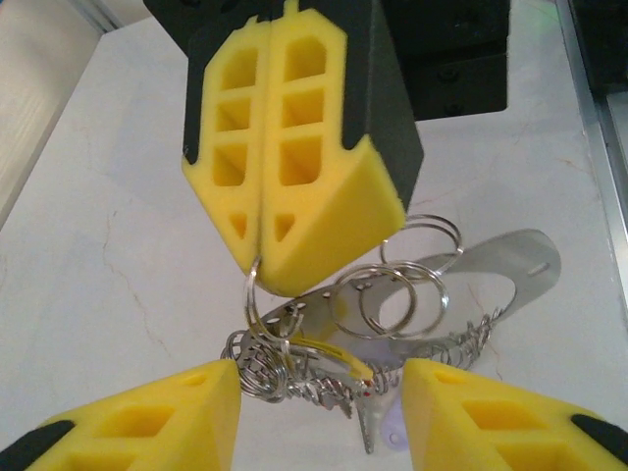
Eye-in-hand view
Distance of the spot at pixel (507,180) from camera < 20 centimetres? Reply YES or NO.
NO
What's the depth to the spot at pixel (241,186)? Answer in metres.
0.089
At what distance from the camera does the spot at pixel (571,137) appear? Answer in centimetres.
28.3
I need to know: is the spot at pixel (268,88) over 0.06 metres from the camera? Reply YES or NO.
YES
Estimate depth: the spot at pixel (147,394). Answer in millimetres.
73
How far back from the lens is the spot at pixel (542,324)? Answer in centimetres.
23.8
